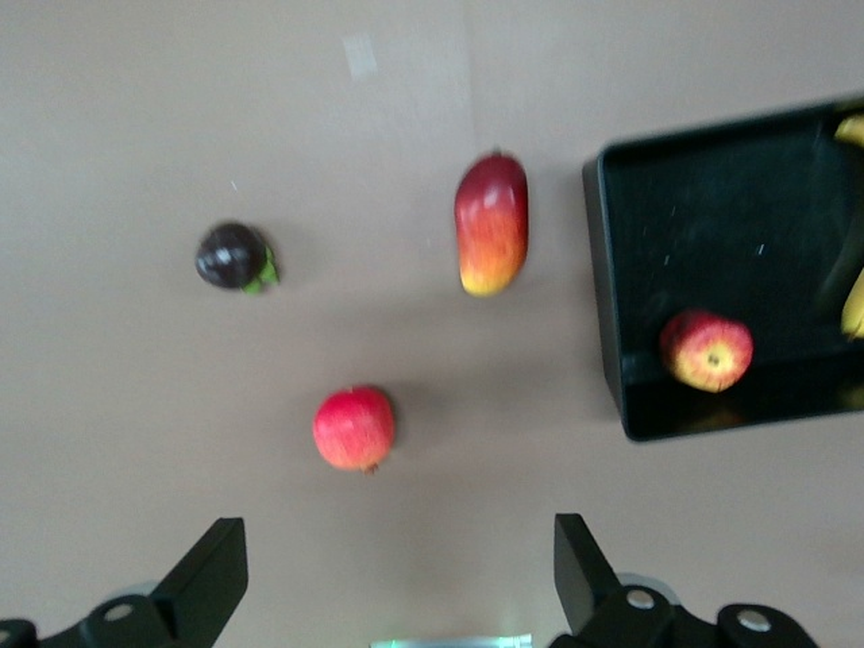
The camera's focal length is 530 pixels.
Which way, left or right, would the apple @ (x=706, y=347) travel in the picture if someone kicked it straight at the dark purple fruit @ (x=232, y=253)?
left
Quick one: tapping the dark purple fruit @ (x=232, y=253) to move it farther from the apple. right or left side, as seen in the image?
right
